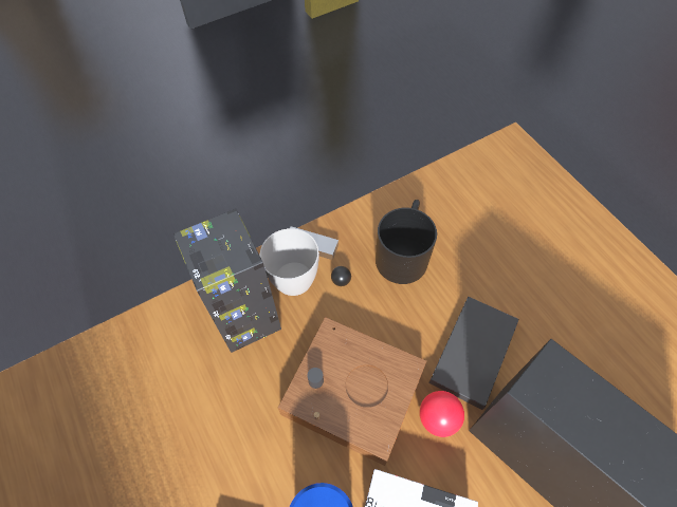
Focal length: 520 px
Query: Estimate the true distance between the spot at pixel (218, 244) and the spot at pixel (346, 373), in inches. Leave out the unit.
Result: 9
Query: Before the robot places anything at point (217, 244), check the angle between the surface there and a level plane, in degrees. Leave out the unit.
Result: 0
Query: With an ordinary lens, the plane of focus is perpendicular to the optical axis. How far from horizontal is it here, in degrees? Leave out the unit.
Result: 30
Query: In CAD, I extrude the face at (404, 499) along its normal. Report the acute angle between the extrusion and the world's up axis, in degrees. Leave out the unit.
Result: 0
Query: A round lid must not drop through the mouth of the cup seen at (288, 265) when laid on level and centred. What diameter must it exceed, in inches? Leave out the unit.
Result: 3
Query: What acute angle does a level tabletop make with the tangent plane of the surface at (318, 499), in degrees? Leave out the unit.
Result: 0
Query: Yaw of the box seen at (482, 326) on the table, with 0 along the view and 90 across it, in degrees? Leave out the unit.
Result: 29
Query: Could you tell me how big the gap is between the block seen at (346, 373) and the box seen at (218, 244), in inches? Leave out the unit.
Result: 2
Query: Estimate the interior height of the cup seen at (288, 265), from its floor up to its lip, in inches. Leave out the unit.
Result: 3
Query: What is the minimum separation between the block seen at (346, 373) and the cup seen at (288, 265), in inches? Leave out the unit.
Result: 2
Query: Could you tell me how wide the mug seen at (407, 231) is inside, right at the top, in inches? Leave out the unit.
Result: 3
